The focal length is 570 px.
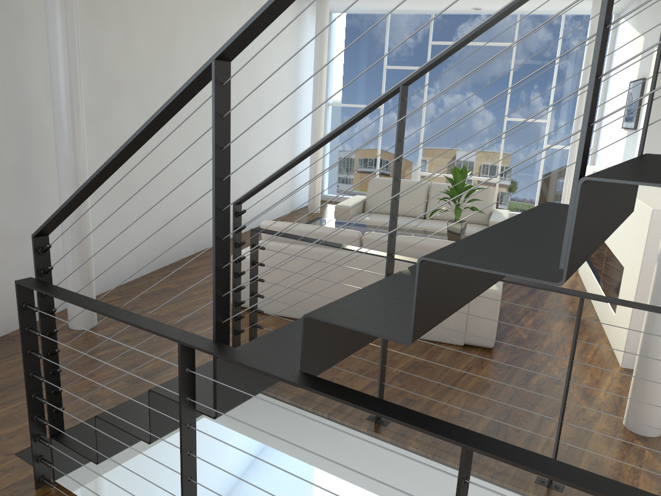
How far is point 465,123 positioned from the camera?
7.18 meters

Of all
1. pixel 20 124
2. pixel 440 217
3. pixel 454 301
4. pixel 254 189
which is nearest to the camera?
pixel 454 301

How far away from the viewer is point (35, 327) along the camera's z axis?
68.9 inches

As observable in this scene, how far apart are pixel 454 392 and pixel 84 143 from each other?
2222 mm

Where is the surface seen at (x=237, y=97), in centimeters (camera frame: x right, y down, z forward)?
(-84, -151, 522)

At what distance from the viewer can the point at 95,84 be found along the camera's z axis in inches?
135

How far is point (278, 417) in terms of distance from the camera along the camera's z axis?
256cm

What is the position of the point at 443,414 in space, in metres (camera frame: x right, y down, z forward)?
(0.48, 0.65, 2.45)

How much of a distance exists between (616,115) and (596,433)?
4.43 meters

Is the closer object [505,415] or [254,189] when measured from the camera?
[254,189]

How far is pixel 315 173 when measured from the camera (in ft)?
22.3

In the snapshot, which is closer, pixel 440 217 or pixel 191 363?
pixel 191 363

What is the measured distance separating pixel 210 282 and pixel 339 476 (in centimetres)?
202

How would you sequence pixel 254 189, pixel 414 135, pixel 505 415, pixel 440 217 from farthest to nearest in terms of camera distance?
pixel 414 135 > pixel 440 217 > pixel 505 415 > pixel 254 189

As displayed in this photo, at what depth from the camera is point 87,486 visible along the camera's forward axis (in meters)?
3.40

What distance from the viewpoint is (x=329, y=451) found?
7.99ft

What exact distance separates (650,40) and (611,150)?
51.6 inches

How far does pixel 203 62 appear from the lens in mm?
4580

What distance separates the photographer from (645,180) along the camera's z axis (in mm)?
826

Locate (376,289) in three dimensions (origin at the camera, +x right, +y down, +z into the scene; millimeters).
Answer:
(109, 62, 1367)

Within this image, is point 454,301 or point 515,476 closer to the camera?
point 454,301

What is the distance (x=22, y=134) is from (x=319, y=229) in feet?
5.41

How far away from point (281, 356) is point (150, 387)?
4.62 ft
